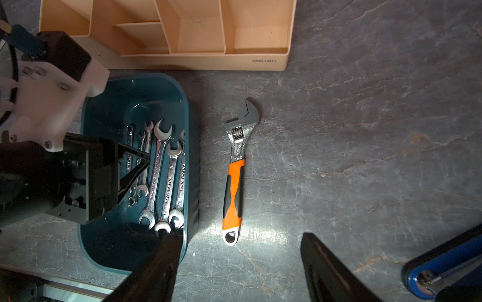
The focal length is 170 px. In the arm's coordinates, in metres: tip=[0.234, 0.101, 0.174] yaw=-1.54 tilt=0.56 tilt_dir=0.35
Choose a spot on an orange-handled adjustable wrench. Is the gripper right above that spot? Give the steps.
Orange-handled adjustable wrench: pixel (235, 177)
Going straight down, the gripper lands at: (260, 191)
Offset right in the image ≈ -0.037 m
Offset up in the image ≈ 0.020 m
Image right, in the arm's axes = (cos(yaw), sin(yaw)) = (cos(-1.54), sin(-1.54)) = (0.031, -1.000)
Image up, in the arm's axes = (-sin(yaw), cos(yaw)) = (1.000, 0.031)
Move = offset right × image right + offset up × image up = -0.037 × (0.031, -1.000) + 0.020 × (1.000, 0.031) = (0.019, 0.038) m
Goal = tip + move = (0.234, 0.101) + (0.019, 0.038) = (0.253, 0.139) m
Distance to move = √(0.019² + 0.038²) = 0.042 m
Lined up (within 0.02 m)? 0.042 ≥ 0.02, so no
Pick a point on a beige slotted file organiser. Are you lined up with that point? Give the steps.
Beige slotted file organiser: pixel (182, 34)
Going straight down, the gripper lands at: (260, 191)
Offset right in the image ≈ -0.111 m
Offset up in the image ≈ 0.218 m
Image right, in the arm's axes = (cos(yaw), sin(yaw)) = (cos(-1.54), sin(-1.54)) = (0.031, -1.000)
Image up, in the arm's axes = (-sin(yaw), cos(yaw)) = (1.000, 0.031)
Move = offset right × image right + offset up × image up = -0.111 × (0.031, -1.000) + 0.218 × (1.000, 0.031) = (0.215, 0.118) m
Goal = tip + move = (0.234, 0.101) + (0.215, 0.118) = (0.449, 0.219) m
Distance to move = √(0.215² + 0.118²) = 0.245 m
Lined up (within 0.02 m)? 0.245 ≥ 0.02, so no
